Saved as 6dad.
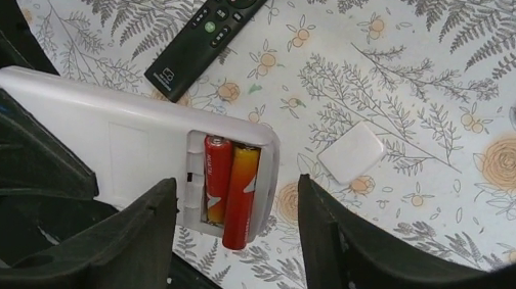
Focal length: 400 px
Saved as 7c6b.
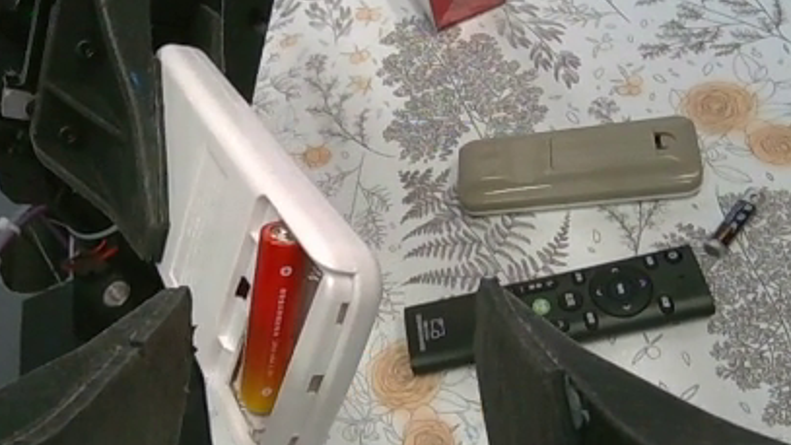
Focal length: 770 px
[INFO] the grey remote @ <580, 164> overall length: 130 mm
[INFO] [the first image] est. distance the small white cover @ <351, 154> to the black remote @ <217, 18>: 161 mm
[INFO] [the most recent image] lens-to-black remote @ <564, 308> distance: 383 mm
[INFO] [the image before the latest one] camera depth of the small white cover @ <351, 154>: 339 mm
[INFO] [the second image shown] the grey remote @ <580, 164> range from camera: 421 mm
